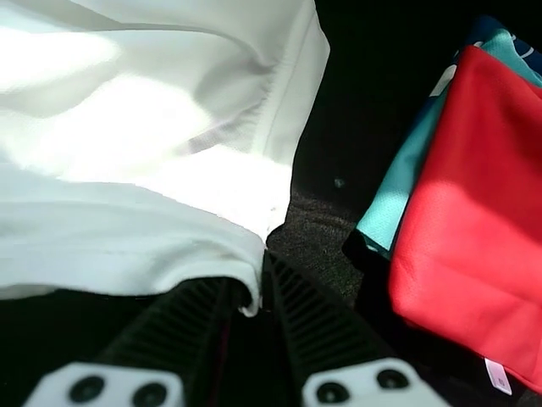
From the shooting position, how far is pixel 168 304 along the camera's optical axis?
0.336 feet

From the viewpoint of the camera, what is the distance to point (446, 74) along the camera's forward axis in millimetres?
241

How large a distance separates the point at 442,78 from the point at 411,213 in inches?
3.80

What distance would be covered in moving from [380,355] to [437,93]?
0.655 feet

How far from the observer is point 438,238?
7.86 inches

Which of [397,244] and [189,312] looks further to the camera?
[397,244]

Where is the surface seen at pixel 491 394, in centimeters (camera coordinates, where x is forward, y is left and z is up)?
(26.7, -15.6, -13.6)

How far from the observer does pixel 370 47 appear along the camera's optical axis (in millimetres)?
249

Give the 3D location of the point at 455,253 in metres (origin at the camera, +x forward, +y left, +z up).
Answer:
(0.199, -0.097, -0.029)

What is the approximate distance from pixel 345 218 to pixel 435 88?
3.89 inches

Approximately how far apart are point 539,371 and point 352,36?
8.66 inches

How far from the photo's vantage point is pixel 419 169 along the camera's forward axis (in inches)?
8.63

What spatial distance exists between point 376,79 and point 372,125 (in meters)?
0.030

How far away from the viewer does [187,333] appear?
93 mm

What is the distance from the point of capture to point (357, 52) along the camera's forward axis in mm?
247

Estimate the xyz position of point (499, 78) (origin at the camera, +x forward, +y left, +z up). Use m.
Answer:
(0.224, -0.134, 0.070)

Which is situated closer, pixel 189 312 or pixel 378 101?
pixel 189 312

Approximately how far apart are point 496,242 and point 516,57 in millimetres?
117

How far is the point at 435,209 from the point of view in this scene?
8.00 inches

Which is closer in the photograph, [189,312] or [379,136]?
[189,312]

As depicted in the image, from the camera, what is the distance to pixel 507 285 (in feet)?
0.668
